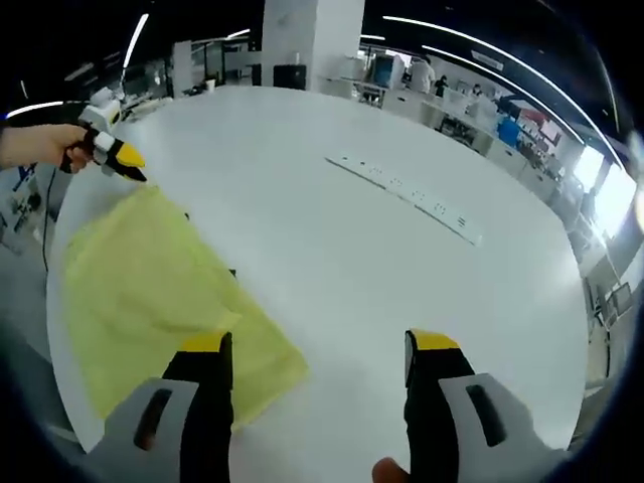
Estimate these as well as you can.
Input: depth from camera for the point at x=444, y=400
[centimetres] Reply in plain English.
Output: 4.5 cm.
Input: Let me check the distance from the point at x=362, y=229 to the point at x=188, y=197. [centimetres] Reply in plain English.
Output: The distance is about 25.6 cm.
Input: If I'm looking through this camera, how far away is the point at x=242, y=415? [centimetres] Reply in plain English.
Output: 10.8 cm, roughly.
Input: how far between the point at x=267, y=295 and the point at x=242, y=415
[centimetres] Reply in plain English.
Output: 11.1 cm
Input: i need the depth for the point at x=362, y=229
[centimetres] Reply in plain English.
Output: 25.6 cm or so.
Input: What distance separates the point at x=376, y=347 from the point at x=445, y=290? [centimetres] Reply in plain English.
Output: Just about 10.7 cm.
